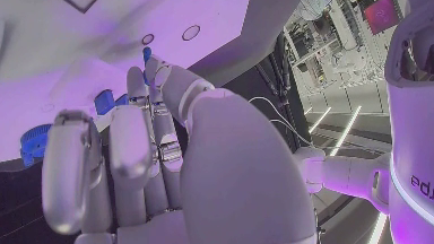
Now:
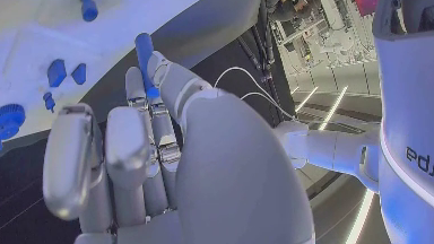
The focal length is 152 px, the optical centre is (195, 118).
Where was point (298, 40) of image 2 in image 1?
[311, 60]
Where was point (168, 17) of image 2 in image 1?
[205, 54]
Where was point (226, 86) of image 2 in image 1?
hidden
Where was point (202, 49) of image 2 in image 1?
[225, 76]
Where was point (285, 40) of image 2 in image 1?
[298, 61]
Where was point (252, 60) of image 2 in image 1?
[269, 86]
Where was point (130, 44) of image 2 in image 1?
hidden
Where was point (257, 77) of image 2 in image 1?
[275, 103]
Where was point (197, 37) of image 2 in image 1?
[223, 68]
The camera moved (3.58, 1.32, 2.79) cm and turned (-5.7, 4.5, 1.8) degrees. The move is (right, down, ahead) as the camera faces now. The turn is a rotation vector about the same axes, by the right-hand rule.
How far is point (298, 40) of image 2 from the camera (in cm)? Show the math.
Match in image 1: (311, 60)
Lens distortion: too large to triangulate
Depth ≈ 275.6 cm
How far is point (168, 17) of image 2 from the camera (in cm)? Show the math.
Match in image 1: (205, 54)
Lens distortion: too large to triangulate
Depth ≈ 21.3 cm
